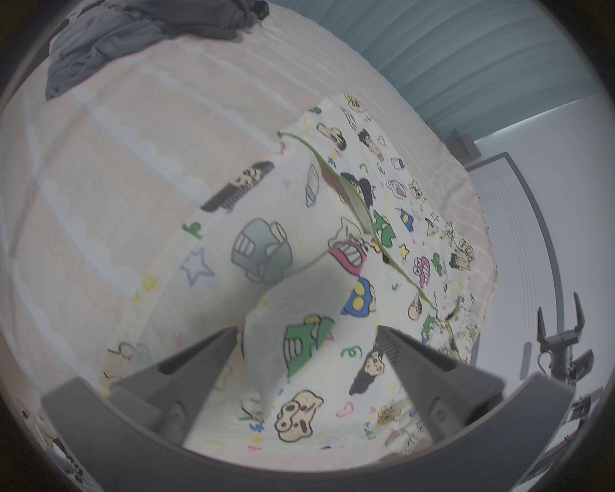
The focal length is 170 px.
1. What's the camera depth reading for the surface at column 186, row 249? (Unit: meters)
0.091 m
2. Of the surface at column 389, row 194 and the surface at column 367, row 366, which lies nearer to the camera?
the surface at column 367, row 366
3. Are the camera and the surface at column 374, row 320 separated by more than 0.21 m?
no
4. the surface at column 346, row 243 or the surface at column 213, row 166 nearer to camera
the surface at column 213, row 166
